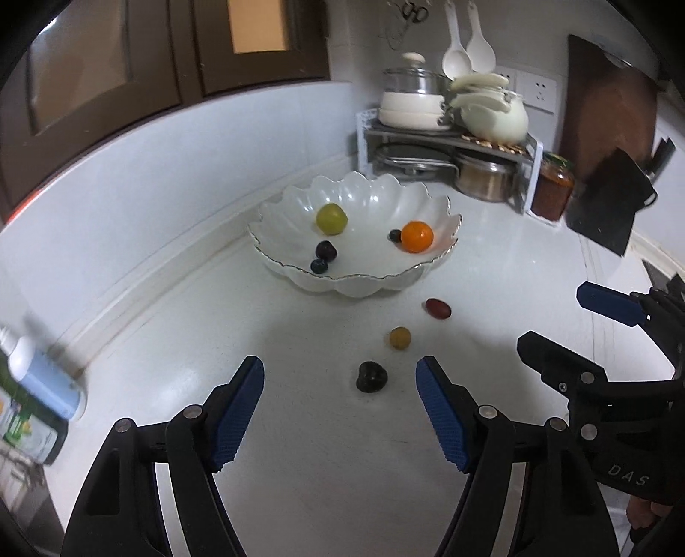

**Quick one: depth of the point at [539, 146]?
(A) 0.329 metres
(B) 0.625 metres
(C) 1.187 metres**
(A)

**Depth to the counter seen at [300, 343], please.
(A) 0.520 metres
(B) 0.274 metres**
(B)

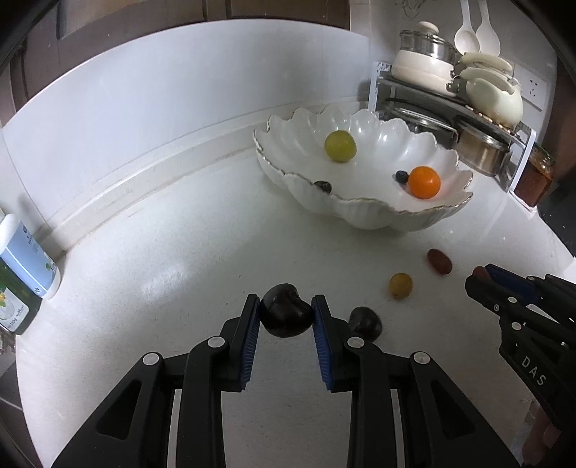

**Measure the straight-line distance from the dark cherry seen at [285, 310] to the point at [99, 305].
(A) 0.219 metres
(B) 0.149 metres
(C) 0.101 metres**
(A)

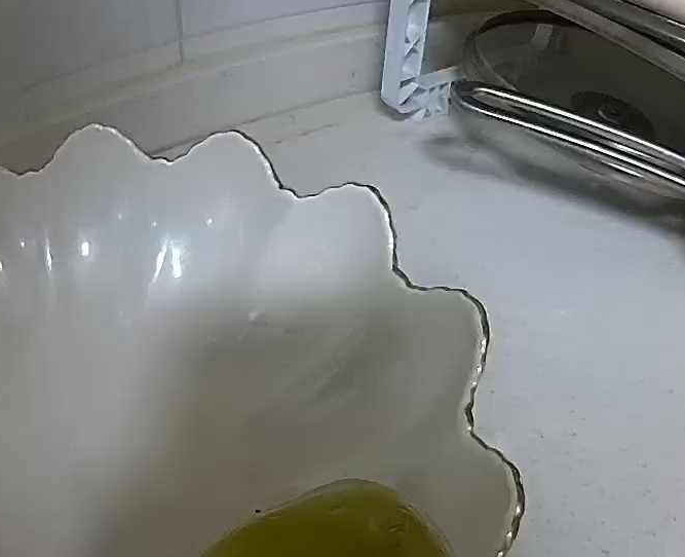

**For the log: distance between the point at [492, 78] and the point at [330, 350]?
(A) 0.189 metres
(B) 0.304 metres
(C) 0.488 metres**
(A)

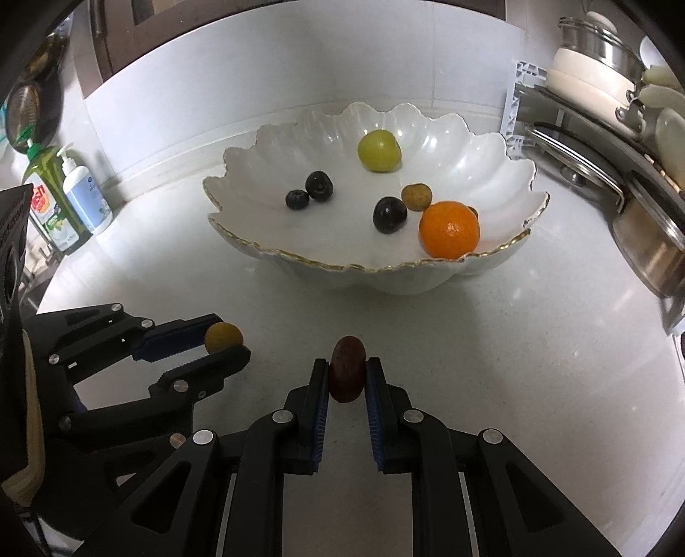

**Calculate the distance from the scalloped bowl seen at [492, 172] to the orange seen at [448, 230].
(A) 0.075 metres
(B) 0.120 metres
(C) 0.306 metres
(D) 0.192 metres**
(B)

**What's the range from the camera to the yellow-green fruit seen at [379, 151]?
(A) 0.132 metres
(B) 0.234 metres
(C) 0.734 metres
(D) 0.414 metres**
(B)

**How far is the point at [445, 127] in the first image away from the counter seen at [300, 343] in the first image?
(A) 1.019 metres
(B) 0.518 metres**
(B)

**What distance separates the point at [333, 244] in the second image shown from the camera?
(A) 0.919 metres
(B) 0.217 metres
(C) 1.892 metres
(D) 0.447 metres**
(B)

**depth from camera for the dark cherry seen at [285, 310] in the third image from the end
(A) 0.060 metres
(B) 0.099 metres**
(B)

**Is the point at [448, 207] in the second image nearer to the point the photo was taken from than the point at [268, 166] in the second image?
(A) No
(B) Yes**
(B)

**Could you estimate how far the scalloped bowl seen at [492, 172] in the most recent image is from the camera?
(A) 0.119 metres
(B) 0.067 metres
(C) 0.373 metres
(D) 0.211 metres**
(D)

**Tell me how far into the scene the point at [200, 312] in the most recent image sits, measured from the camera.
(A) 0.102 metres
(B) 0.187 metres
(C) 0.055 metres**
(B)

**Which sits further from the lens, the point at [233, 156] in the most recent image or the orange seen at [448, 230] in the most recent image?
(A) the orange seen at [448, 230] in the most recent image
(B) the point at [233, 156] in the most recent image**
(B)

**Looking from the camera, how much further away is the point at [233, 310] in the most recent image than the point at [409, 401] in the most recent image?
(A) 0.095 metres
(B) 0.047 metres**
(A)

